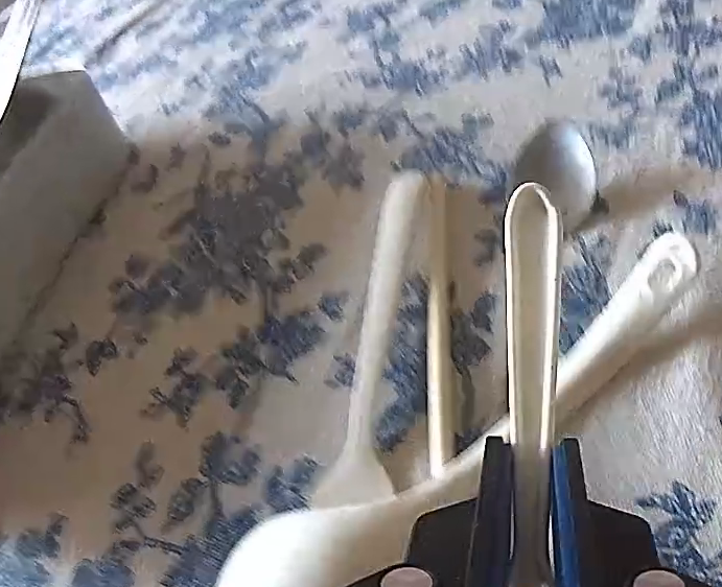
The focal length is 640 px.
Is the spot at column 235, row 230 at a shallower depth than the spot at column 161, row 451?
No.
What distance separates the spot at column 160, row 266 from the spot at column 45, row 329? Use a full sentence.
In the real scene, the spot at column 160, row 266 and the spot at column 45, row 329 are separated by 6.1 centimeters, point to point.
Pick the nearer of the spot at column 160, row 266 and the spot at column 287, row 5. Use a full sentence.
For the spot at column 160, row 266 versus the spot at column 287, row 5, closer to the camera is the spot at column 160, row 266.
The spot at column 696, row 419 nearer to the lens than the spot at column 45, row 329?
Yes.
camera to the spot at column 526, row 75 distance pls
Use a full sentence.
The spot at column 526, row 75 has a depth from the camera of 26.0 centimeters.
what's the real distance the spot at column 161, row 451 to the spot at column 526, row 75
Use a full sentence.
The direct distance between the spot at column 161, row 451 and the spot at column 526, row 75 works out to 20.6 centimeters.
